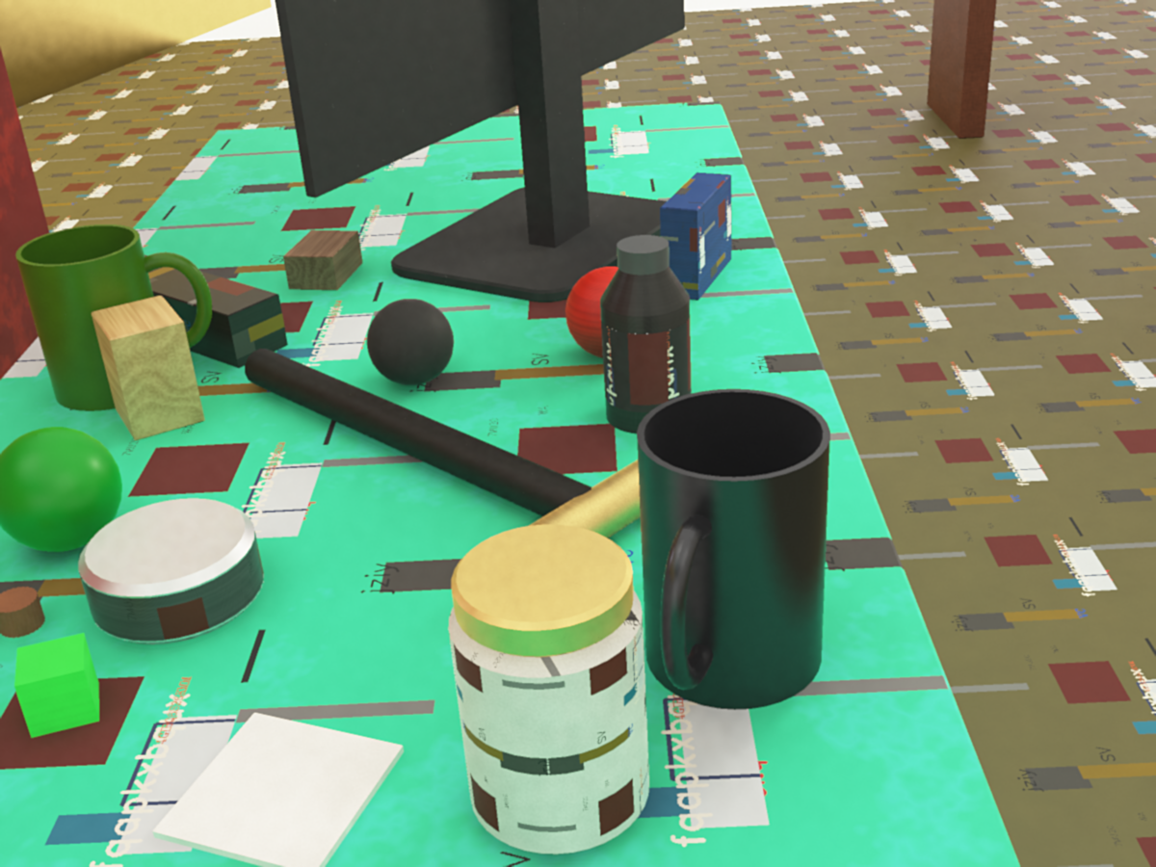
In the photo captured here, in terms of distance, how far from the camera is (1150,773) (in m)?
1.364

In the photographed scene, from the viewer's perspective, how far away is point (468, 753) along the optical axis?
19.38 inches

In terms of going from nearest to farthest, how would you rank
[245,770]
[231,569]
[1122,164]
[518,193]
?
1. [245,770]
2. [231,569]
3. [518,193]
4. [1122,164]

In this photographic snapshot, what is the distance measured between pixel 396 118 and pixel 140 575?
0.395m

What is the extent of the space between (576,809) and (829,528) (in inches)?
10.17

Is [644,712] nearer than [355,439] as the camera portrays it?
Yes

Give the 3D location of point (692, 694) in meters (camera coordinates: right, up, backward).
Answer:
(0.049, -0.113, -0.566)

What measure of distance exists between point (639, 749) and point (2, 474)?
14.93 inches

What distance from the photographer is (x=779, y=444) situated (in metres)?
0.578

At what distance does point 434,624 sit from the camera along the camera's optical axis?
0.629m

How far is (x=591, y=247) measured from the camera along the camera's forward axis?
1041 mm

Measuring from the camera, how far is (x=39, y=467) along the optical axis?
66.8 cm

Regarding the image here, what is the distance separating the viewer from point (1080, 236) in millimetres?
2718

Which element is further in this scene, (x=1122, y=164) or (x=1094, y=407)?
(x=1122, y=164)

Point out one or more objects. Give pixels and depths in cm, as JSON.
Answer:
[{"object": "tile", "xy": [280, 794], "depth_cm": 52.8}]

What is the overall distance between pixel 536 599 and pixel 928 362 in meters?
1.897

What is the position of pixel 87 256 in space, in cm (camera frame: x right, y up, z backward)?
(-33.1, 11.9, -88.0)

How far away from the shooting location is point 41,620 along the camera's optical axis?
646 mm
